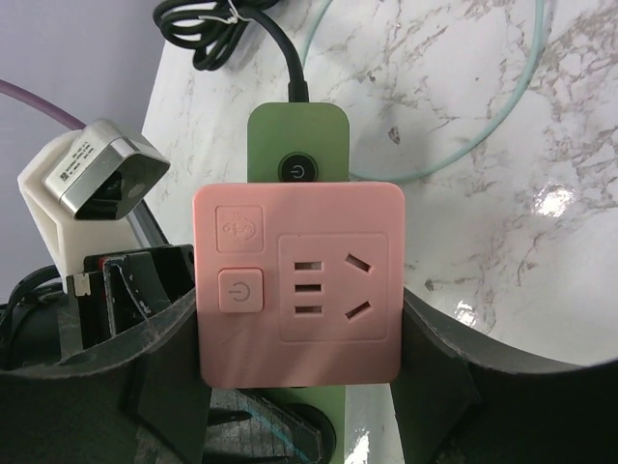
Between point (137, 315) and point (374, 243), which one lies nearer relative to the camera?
point (374, 243)

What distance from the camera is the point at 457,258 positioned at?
182 mm

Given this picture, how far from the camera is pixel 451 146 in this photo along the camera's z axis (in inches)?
7.27

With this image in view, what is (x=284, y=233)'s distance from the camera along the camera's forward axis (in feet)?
0.349

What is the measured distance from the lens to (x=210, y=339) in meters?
0.108

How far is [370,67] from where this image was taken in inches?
8.72

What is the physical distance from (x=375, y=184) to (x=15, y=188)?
556 millimetres

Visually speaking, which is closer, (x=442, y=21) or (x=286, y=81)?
(x=442, y=21)

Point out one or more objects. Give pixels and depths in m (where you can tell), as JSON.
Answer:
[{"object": "black cable", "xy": [291, 58]}, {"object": "pink plug", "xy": [300, 280], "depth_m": 0.108}]

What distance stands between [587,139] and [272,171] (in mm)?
124

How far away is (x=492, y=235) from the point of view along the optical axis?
17.0 centimetres

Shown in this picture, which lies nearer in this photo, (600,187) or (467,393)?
(467,393)

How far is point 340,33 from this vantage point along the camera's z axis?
23.9 centimetres

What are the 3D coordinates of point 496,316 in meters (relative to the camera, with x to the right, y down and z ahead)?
(0.085, 0.037, 0.168)

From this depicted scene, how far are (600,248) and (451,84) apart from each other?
99mm

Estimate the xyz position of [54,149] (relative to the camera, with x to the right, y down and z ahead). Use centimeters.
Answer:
(-11.3, -3.7, 16.7)

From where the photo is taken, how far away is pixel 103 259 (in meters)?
0.170

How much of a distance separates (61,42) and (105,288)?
0.414 meters
